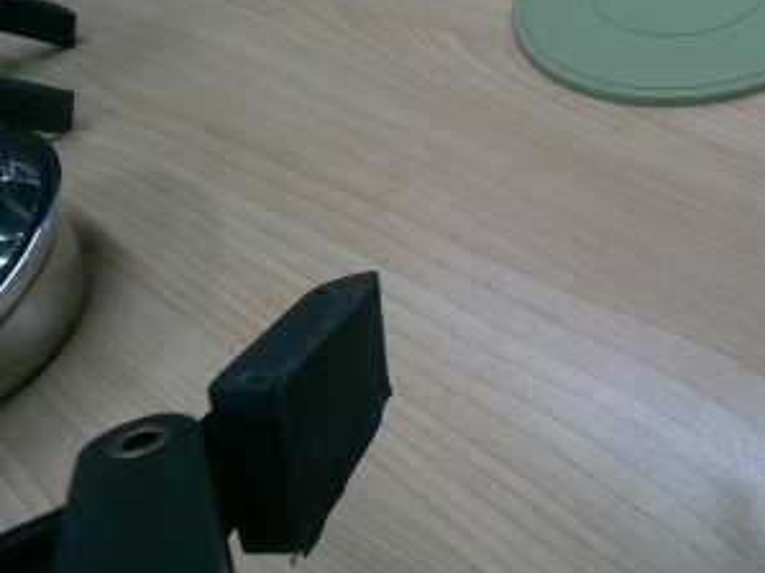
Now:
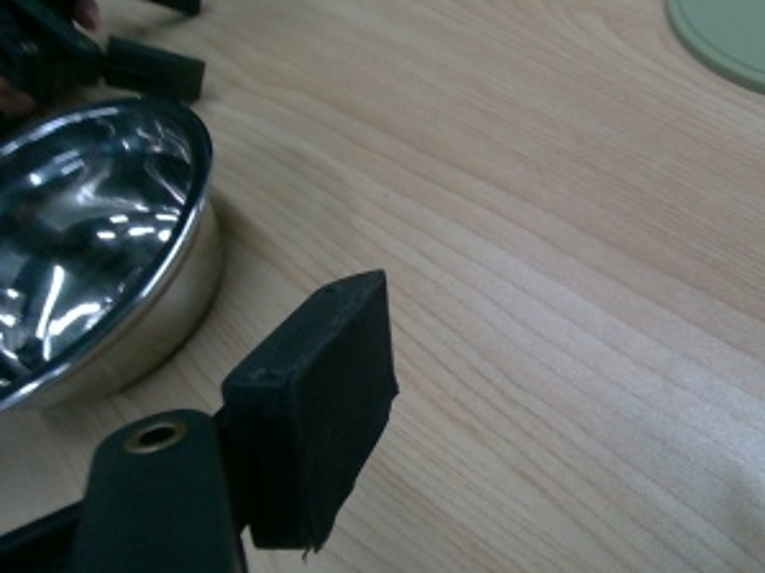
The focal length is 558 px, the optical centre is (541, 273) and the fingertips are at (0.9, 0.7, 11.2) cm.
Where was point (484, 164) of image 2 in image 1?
[343, 175]
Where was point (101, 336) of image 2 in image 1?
out of view
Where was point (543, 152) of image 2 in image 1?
[396, 160]
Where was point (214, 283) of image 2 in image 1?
[78, 304]
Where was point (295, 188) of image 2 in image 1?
[164, 208]
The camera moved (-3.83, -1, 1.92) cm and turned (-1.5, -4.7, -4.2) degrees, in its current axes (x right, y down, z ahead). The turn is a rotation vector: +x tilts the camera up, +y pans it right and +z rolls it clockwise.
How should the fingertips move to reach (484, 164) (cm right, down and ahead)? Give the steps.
Match in image 1: (343, 175)
Lens distortion: small
Corrected for the turn = (343, 175) rotated by (1.5, 4.7, 4.2) degrees = (400, 150)
Parallax in x = 400 − 484 = -84 px
Pixels from centre = 400 − 541 = -141 px
Depth = (focal length × move right − pixels from centre × move ahead) ÷ parallax = (558 × (-3.83) − (-141) × 1.92) ÷ (-84) = (-2137.14 − (-270.72)) ÷ (-84) = -1866.42 ÷ (-84) = 22.2 cm
Right of the camera = (x − centre x) × depth ÷ focal length = (484 − 541) × 22.2 ÷ 558 = -2.3 cm
Down from the camera = (y − centre y) × depth ÷ focal length = (164 − 273) × 22.2 ÷ 558 = -4.3 cm
Offset = (right, down, depth) − fingertips = (-2.3, -4.3, 22.2) − (0.9, 0.7, 11.2) = (-3.2, -5.0, 11.0) cm
Between the fingers? no
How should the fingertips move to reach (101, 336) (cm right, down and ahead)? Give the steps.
Match in image 1: out of view, so can't triangulate
Depth ≈ 15.5 cm
Right of the camera ≈ -12.4 cm
Down from the camera ≈ 1.8 cm
Offset = (right, down, depth) − fingertips = (-12.4, 1.8, 15.5) − (0.9, 0.7, 11.2) = (-13.3, 1.1, 4.3) cm
Between the fingers? no
